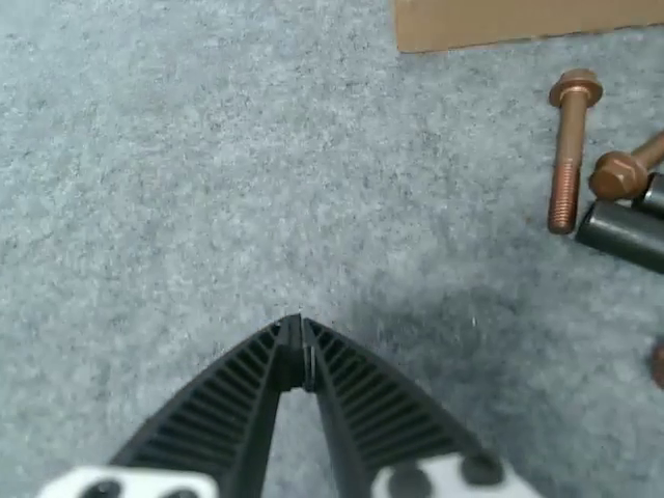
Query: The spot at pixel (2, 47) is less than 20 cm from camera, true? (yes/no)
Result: No
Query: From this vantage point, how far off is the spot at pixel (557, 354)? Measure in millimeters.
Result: 166 mm
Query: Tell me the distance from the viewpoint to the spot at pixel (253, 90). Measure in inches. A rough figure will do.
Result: 10 in
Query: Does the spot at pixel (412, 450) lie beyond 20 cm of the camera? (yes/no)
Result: No
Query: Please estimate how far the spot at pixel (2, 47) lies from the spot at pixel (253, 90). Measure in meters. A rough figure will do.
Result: 0.18 m
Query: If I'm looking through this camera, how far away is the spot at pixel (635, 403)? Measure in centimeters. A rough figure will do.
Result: 16 cm
